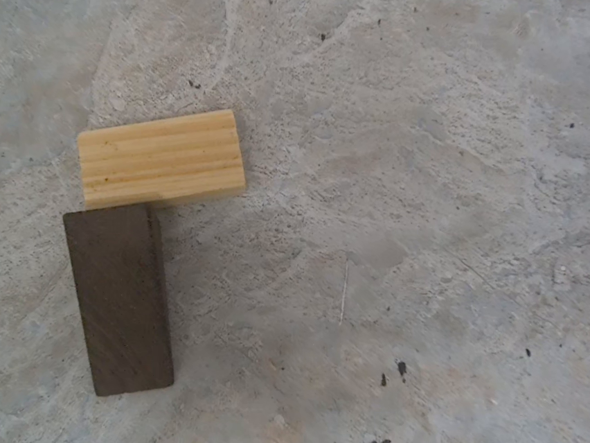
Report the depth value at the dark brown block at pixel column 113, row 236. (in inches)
6.3

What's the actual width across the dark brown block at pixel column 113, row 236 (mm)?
30

